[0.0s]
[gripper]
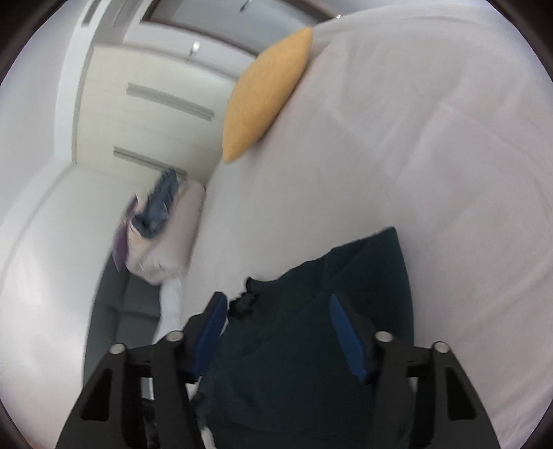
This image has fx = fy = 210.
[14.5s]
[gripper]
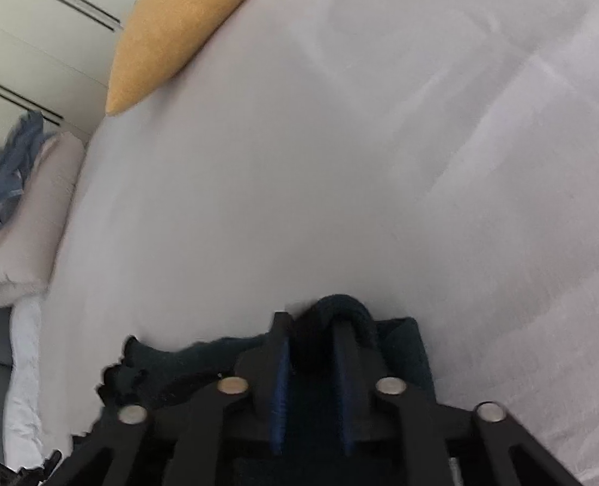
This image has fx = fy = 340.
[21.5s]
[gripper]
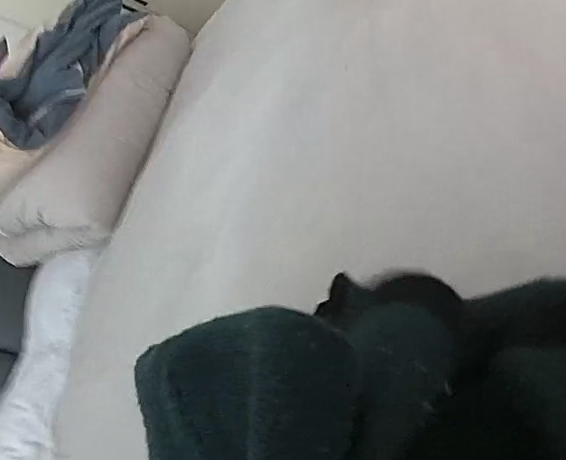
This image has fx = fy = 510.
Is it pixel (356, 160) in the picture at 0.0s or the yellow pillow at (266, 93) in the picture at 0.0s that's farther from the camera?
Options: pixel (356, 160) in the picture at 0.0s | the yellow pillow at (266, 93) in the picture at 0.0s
the yellow pillow at (266, 93) in the picture at 0.0s
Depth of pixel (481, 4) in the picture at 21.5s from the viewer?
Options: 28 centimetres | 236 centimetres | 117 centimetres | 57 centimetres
28 centimetres
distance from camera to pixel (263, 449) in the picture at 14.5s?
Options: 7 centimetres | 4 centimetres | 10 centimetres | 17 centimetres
7 centimetres
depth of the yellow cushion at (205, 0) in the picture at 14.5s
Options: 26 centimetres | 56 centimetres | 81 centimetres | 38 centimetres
38 centimetres
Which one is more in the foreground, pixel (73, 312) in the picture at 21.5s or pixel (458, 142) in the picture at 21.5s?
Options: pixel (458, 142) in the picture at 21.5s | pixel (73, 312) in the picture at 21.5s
pixel (458, 142) in the picture at 21.5s
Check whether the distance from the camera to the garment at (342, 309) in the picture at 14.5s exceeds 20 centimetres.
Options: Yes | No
No
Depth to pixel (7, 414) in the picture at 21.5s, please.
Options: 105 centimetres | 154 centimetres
105 centimetres
